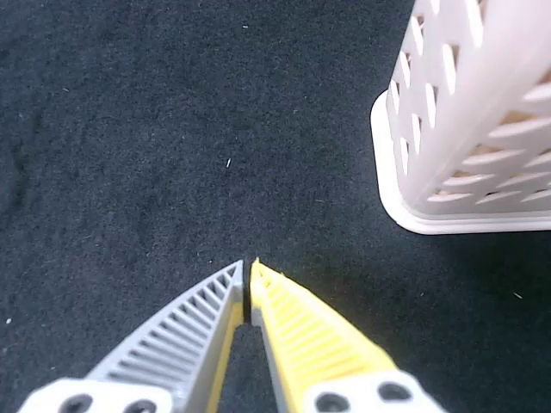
| depth of the surface at [273, 73] | 0.198 meters |
| nearer item, the surface at [228, 81] vs the surface at [433, 332] | the surface at [433, 332] |
| the surface at [189, 374] depth value | 0.084 meters |
| distance from camera to the surface at [202, 22] | 0.211 meters |
| the surface at [212, 208] camera distance | 0.176 meters |
| the surface at [354, 67] z distance from camera | 0.196 meters |
